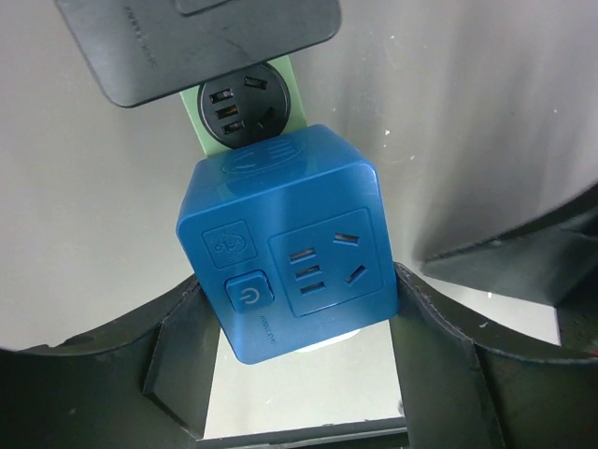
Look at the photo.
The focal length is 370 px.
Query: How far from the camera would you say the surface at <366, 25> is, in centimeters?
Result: Approximately 17.0 cm.
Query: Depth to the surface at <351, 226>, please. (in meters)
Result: 0.112 m or so.
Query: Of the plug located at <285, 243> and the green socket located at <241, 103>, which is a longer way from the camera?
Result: Looks like the green socket.
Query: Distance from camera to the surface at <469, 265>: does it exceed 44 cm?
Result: No
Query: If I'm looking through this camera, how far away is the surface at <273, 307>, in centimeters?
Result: 11.9 cm, roughly.
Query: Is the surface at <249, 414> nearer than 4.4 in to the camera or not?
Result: No
